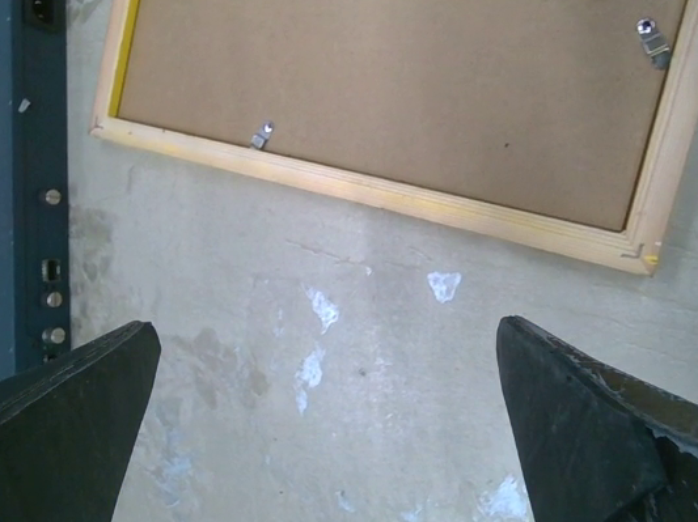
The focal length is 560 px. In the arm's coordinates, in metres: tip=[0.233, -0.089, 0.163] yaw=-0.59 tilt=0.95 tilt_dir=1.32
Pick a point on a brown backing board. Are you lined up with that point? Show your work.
Brown backing board: pixel (423, 41)
Where the gripper would land if it went straight down: (467, 300)
Offset right in the picture: about -0.021 m
Offset up in the picture: about 0.135 m
Picture right, in the arm's axes = (cos(yaw), sin(yaw)) = (cos(-0.59), sin(-0.59)) = (0.831, -0.556)
Picture up, in the arm's axes = (-sin(yaw), cos(yaw)) = (0.556, 0.831)
Move = offset right * picture right + offset up * picture up = -0.021 * (0.831, -0.556) + 0.135 * (0.556, 0.831) = (0.058, 0.124) m
Target = tip + move = (0.233, -0.089) + (0.058, 0.124) = (0.291, 0.035) m
Distance to move = sqrt(0.058^2 + 0.124^2) = 0.137 m
Lined up (within 0.02 m)? 0.137 >= 0.02, so no
